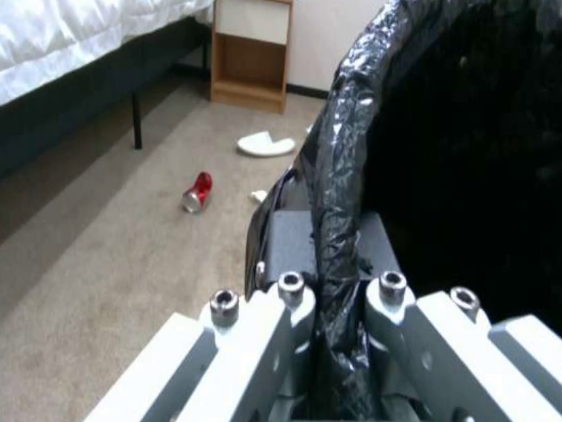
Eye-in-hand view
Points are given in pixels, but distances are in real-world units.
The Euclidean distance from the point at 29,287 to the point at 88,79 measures forty-one centimetres.
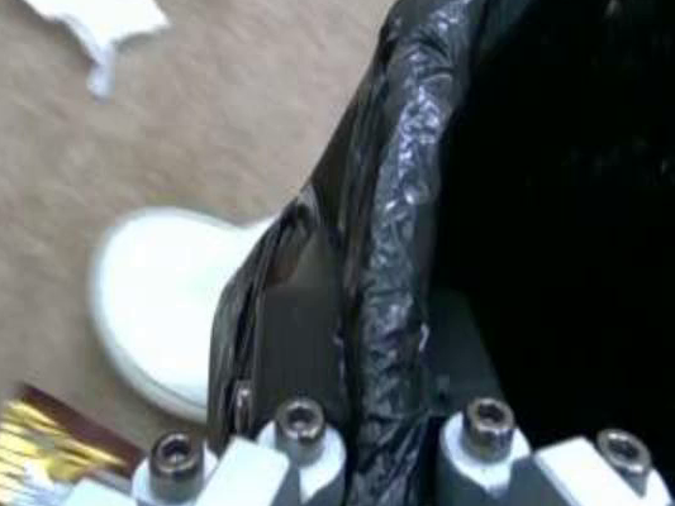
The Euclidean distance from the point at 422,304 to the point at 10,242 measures thirty-five centimetres.
